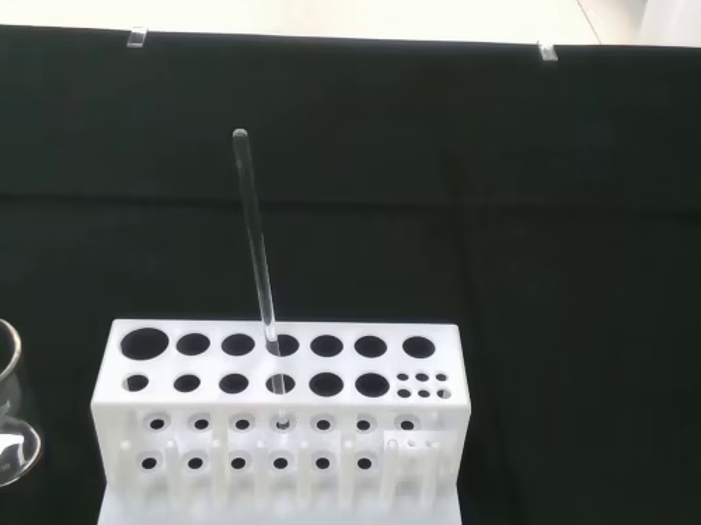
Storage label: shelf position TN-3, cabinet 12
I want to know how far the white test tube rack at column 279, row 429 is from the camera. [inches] 21.1 in, roughly.
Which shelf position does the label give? TN-3
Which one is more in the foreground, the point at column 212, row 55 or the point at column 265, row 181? the point at column 265, row 181
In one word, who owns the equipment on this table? Unknown
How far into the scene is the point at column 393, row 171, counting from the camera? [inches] 33.4 in or so.
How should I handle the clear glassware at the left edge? Gently, since it could break
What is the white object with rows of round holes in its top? A test tube rack
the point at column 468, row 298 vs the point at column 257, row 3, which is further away The farther one is the point at column 257, row 3.
